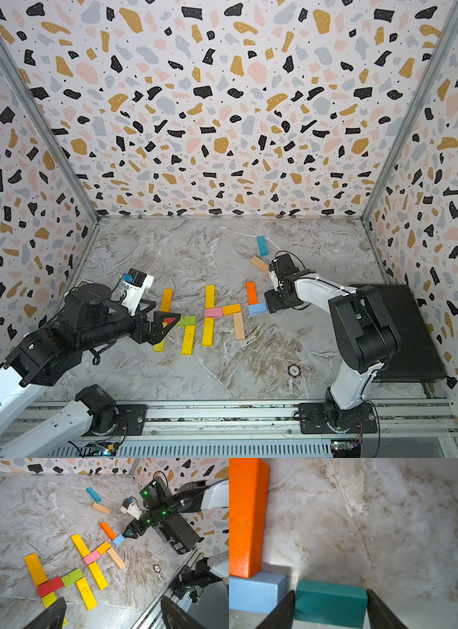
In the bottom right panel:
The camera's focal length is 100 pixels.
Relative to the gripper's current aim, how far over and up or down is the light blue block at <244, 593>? Left: 7.3 centimeters, up: 1.0 centimeters.
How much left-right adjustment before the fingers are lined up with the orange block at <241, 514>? Left: 6.9 centimeters.
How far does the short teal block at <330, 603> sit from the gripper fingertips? Around 1.1 centimeters.
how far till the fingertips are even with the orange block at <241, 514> Around 1.4 centimeters.
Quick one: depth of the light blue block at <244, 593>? Around 8.6 centimeters.
